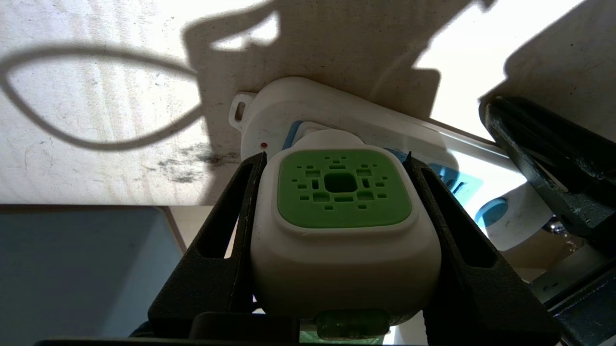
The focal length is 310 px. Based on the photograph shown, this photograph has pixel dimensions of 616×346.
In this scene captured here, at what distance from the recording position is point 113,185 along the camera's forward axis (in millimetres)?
186

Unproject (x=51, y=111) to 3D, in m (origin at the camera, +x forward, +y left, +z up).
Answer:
(0.153, 0.127, 0.033)

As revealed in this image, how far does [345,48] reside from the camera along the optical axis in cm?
14.0

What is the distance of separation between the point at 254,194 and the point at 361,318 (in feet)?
0.149

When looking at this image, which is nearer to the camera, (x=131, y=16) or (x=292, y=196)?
(x=292, y=196)

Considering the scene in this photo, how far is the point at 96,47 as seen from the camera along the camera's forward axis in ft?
0.442

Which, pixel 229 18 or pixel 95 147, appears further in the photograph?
pixel 95 147

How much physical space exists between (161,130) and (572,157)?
0.193 m

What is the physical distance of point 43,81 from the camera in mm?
144

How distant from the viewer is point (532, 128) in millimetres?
143

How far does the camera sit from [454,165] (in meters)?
0.150

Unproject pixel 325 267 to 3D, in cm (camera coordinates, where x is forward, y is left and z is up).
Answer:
(6.9, -0.4, -2.0)

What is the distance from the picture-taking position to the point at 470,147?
0.154 metres

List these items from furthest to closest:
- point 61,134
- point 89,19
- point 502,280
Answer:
point 61,134, point 89,19, point 502,280

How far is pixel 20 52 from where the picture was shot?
13.5 centimetres

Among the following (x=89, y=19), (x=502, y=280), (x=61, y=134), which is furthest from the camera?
(x=61, y=134)

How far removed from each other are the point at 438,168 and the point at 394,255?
0.299 ft

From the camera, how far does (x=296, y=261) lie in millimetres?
70

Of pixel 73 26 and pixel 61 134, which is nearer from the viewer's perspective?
pixel 73 26

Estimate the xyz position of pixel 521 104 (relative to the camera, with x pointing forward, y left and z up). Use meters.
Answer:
(0.150, -0.103, 0.035)

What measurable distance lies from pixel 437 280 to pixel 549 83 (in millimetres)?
138

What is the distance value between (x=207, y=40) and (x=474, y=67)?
12.3cm

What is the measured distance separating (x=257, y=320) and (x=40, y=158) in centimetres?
18.3
